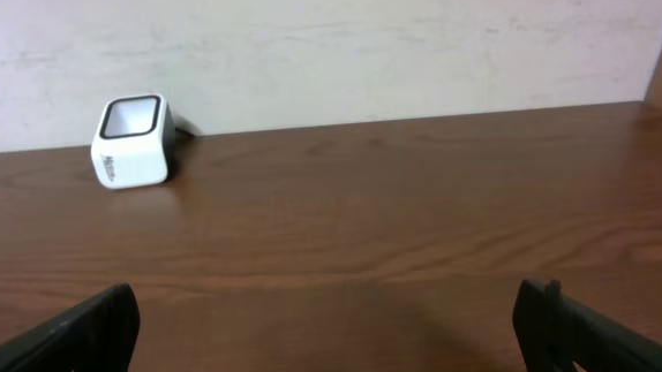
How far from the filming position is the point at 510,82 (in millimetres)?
583

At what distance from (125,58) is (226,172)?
23.7cm

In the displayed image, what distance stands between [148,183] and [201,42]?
21.7 centimetres

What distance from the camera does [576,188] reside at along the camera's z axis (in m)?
0.413

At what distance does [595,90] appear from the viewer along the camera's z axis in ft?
1.959

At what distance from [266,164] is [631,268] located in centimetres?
39.7

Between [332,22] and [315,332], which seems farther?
[332,22]

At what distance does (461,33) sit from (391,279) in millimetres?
398

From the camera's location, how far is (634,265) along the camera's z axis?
12.39 inches

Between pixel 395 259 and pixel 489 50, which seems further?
pixel 489 50

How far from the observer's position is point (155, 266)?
1.136ft

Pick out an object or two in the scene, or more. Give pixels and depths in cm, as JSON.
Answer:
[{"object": "scanner", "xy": [133, 141], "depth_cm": 44.6}, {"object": "pale wall", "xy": [323, 33], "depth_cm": 53.0}]

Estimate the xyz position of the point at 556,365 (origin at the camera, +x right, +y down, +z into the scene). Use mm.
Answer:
(50, 40, 85)

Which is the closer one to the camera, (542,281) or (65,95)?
(542,281)

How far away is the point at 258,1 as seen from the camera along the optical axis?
50.3 centimetres

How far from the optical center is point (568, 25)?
54.3 centimetres

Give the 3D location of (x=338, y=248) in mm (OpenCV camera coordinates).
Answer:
(7, 59, 355)

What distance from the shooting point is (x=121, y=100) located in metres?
0.500
